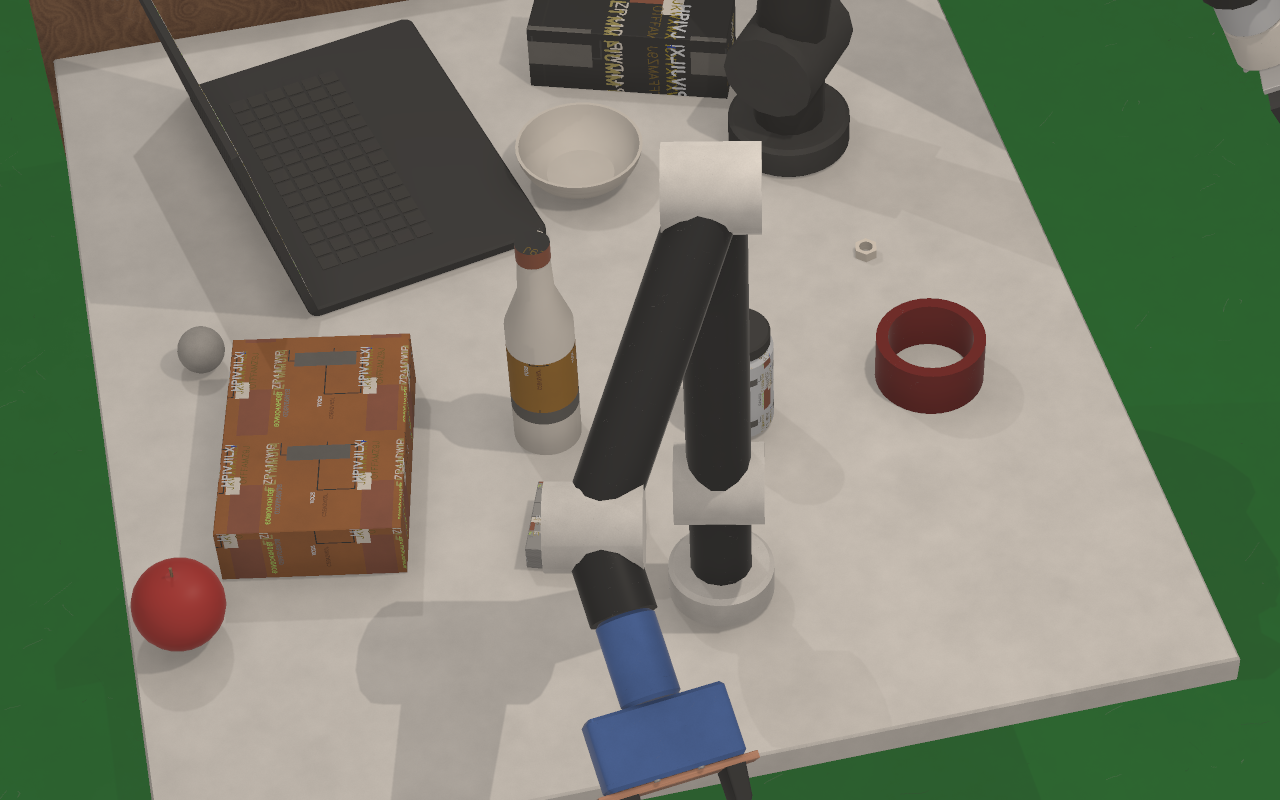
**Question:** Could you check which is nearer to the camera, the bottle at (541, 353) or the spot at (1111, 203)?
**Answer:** the bottle at (541, 353)

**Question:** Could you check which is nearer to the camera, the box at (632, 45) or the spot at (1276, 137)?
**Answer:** the box at (632, 45)

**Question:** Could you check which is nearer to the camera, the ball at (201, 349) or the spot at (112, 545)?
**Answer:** the ball at (201, 349)

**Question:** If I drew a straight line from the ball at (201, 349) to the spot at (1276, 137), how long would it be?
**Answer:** 188 cm

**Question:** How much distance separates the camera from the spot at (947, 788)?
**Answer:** 334 cm

